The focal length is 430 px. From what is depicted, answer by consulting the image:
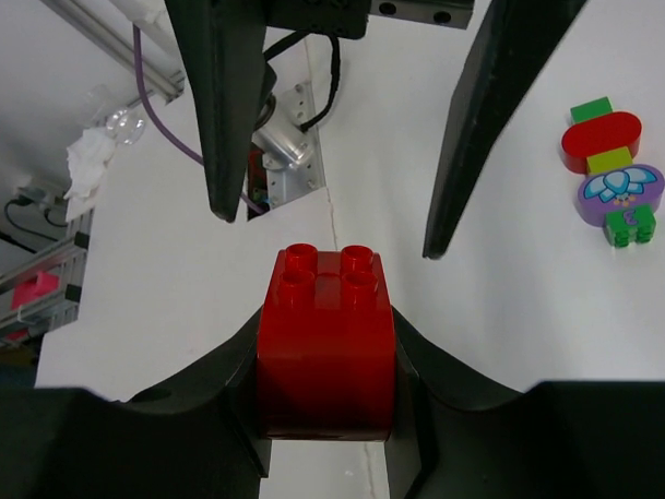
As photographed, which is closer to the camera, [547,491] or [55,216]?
[547,491]

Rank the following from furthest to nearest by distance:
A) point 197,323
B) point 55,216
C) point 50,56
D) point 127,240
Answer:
point 55,216
point 50,56
point 127,240
point 197,323

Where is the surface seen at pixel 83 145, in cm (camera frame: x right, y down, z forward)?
(-53.6, -22.3, 91.9)

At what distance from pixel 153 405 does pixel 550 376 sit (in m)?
0.38

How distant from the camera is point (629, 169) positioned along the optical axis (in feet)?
1.19

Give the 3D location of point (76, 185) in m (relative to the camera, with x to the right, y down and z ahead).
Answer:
(-0.527, -0.133, 0.882)

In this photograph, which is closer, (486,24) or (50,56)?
(486,24)

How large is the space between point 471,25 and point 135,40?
1.306 ft

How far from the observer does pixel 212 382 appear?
0.268ft

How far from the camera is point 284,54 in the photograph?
2.331 ft

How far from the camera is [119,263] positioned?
73.5 cm

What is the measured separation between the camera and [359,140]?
569mm

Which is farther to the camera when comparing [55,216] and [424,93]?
[55,216]

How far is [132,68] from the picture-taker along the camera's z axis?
0.80m

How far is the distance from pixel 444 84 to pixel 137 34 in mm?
350

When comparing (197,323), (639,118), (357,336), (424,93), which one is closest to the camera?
(357,336)

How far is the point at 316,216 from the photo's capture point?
55.3 cm

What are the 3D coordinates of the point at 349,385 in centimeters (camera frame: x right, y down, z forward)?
(0.4, 3.1, 9.7)

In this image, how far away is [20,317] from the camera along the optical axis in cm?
79.7

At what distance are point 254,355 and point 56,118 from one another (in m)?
1.12

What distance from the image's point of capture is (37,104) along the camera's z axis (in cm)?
93.6

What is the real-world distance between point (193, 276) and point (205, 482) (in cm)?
59.7

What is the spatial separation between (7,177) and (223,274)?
934mm
